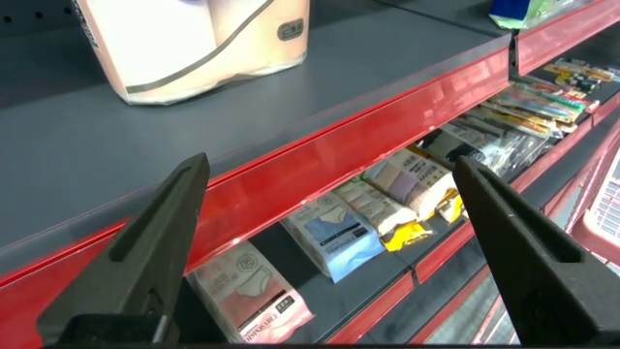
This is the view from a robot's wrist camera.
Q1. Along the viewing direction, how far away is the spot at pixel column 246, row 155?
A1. Approximately 183 mm.

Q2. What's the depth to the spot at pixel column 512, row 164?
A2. Approximately 767 mm.

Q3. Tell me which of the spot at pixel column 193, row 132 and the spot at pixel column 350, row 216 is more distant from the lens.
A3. The spot at pixel column 350, row 216.

